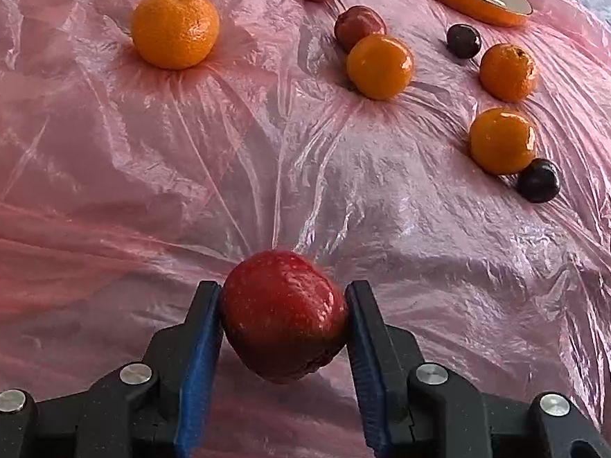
Planning a pinch grasp: is the red apple at (284, 319) narrower than the 1 cm finger gap? Write 1 for yes and 0 for no.
0

From where the camera stands, is the pink plastic sheet at (71, 166) or the red apple at (284, 319) closer?
red apple

